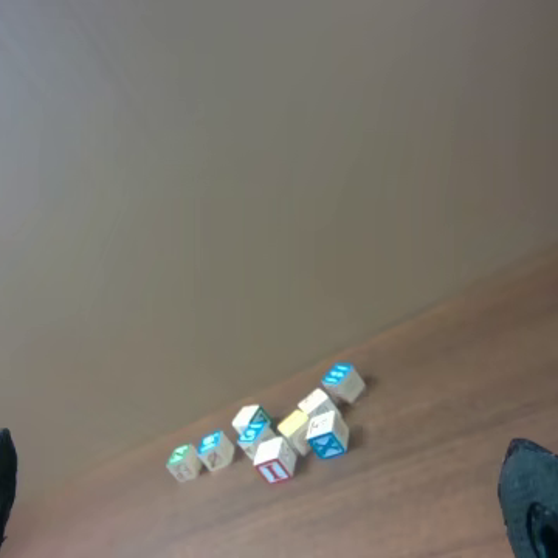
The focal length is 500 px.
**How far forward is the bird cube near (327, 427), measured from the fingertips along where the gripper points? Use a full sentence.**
For the fingertips to be even with the bird cube near (327, 427), the arm must advance 0.309 metres.

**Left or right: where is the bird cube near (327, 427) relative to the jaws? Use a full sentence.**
To line up with the bird cube near (327, 427), the gripper must shift right.

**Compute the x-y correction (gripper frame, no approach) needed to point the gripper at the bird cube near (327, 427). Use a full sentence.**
Aligning the claw with the bird cube near (327, 427) in the tool frame takes 0.064 metres to the right and 0.261 metres down.

